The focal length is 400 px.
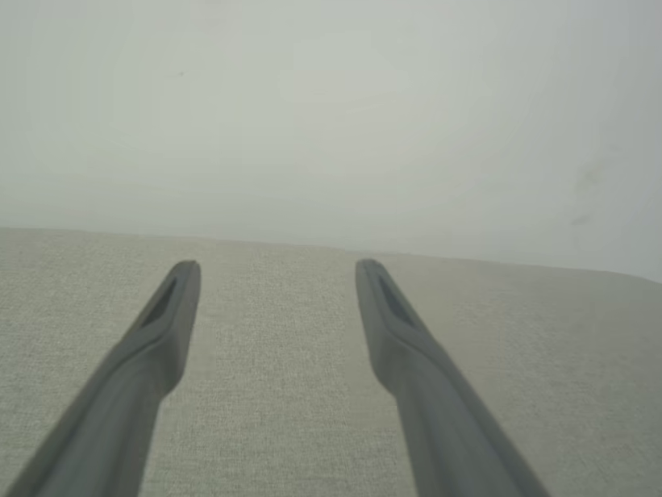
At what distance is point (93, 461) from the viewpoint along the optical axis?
0.189 ft

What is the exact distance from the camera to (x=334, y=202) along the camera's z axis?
0.702 meters

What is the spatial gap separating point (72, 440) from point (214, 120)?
599 millimetres

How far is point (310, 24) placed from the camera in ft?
1.849

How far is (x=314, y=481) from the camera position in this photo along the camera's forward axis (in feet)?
0.738

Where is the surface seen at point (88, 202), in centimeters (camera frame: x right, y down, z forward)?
(-39.6, -7.5, 61.1)

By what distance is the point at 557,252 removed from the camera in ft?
2.824

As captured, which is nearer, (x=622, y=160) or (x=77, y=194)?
(x=77, y=194)

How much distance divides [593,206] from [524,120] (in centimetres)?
25.9

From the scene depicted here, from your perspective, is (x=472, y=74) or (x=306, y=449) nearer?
(x=306, y=449)

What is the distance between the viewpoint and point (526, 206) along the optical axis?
0.793 m

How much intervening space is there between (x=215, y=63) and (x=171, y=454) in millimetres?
522

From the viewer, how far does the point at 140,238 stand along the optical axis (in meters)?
0.459

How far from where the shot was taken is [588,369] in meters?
0.368

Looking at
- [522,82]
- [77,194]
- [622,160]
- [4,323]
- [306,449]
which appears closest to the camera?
[306,449]

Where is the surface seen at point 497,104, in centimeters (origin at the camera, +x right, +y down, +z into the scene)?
(27.8, -24.1, 68.3)

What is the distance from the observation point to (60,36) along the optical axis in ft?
1.636

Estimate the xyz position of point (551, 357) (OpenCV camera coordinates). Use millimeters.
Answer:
(198, 98, 374)

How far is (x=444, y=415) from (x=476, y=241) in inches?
31.02

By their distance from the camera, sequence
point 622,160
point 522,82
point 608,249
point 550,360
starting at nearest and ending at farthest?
point 550,360, point 522,82, point 622,160, point 608,249

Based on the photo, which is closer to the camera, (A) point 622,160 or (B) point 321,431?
(B) point 321,431

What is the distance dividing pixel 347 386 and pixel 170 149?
0.481 meters

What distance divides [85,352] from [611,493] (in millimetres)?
361
